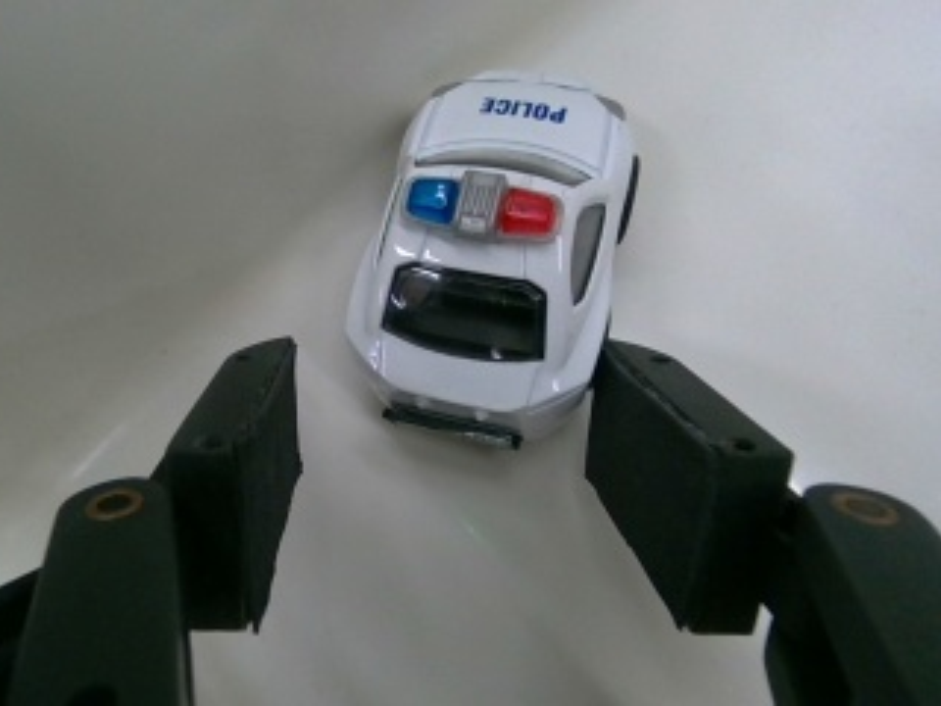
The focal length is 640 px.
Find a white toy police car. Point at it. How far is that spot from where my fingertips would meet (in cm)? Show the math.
Where the fingertips would meet: at (440, 389), depth ≈ 11.2 cm
White toy police car: at (489, 248), depth ≈ 9.1 cm
Forward = object depth − fingertip depth = 9.1 − 11.2 = -2.1 cm
Right of the fingertips ≈ 0.5 cm
Down from the fingertips ≈ -2.1 cm
Total distance = √(forward² + right² + down²) = √((-2.1)² + 0.5² + (-2.1)²) = 3.0 cm
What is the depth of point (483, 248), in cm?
9.1
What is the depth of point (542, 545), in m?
0.114
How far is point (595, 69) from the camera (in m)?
0.128
